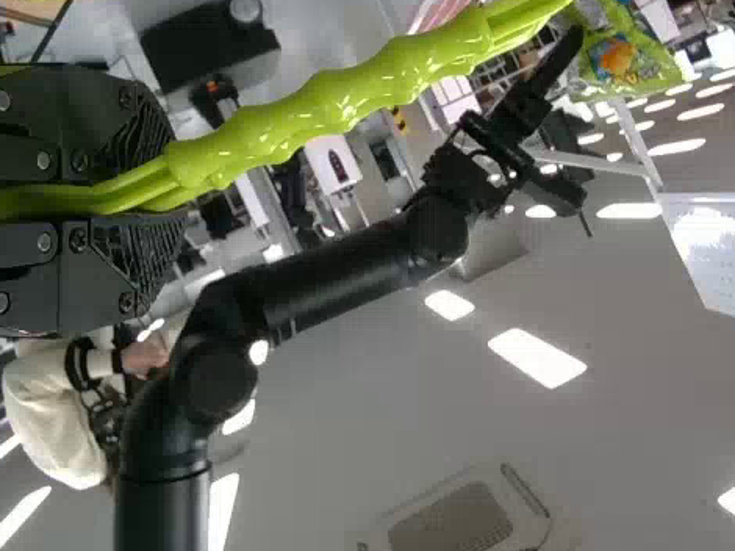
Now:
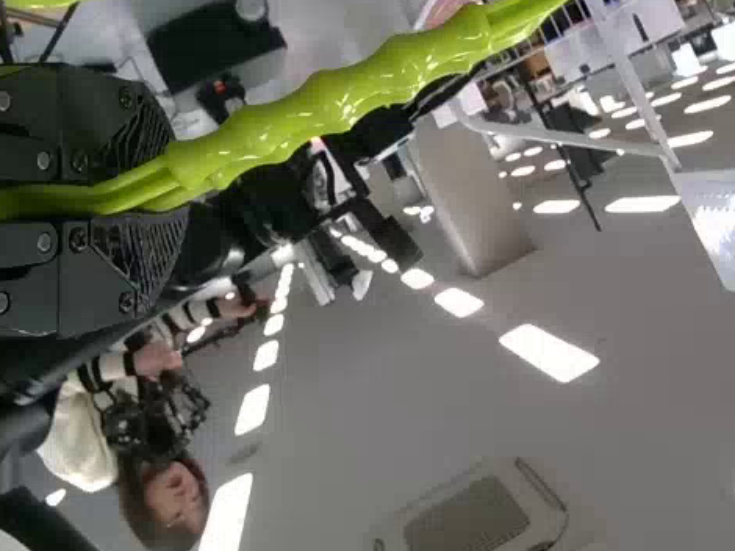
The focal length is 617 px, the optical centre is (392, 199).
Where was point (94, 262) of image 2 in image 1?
on the gripper
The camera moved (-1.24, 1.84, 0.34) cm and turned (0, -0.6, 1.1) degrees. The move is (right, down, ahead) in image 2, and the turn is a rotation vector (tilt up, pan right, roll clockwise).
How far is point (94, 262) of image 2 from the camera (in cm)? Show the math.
Same point in image 1: it moves with the camera, so can't triangulate
Depth ≈ 16.1 cm
